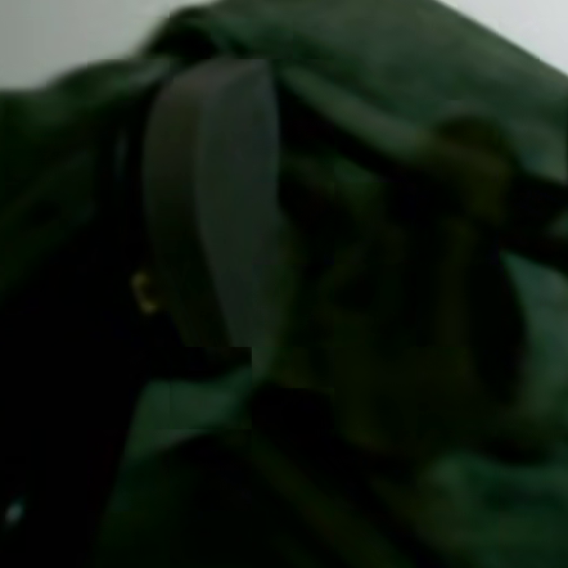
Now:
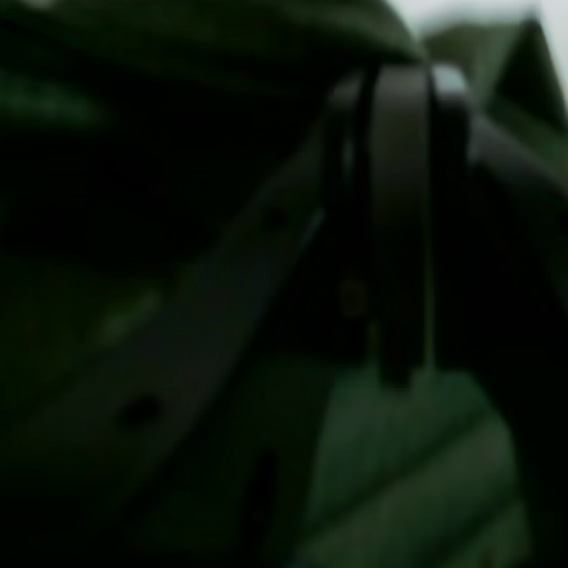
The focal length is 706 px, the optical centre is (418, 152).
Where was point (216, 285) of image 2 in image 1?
on the gripper
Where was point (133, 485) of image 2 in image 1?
on the gripper
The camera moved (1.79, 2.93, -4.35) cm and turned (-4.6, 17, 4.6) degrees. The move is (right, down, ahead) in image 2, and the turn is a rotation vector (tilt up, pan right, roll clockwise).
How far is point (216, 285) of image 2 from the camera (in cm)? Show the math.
Match in image 1: it moves with the camera, so can't triangulate
Estimated depth ≈ 7.3 cm
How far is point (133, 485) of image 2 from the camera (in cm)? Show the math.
Match in image 1: it moves with the camera, so can't triangulate
Estimated depth ≈ 4.8 cm
